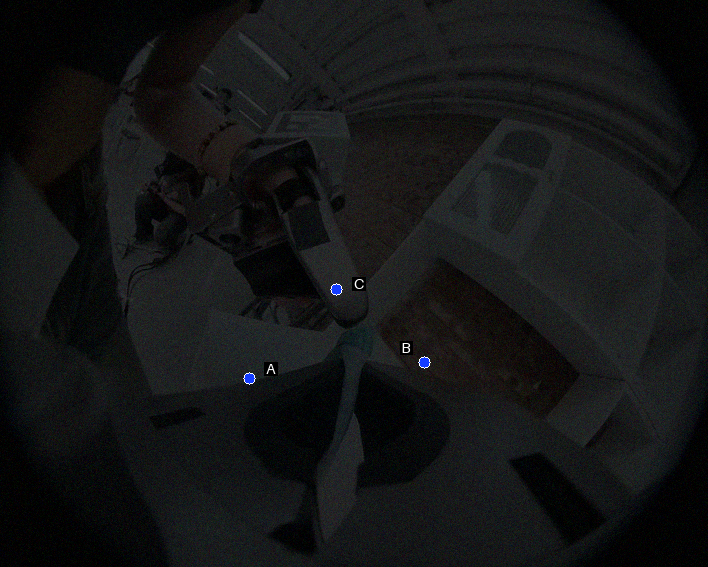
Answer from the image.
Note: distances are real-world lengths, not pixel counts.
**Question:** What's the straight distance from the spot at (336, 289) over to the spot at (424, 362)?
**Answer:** That's roughly 26.8 in.

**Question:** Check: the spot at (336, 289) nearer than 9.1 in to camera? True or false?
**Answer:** True

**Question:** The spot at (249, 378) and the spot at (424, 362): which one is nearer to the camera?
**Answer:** That would be the spot at (249, 378).

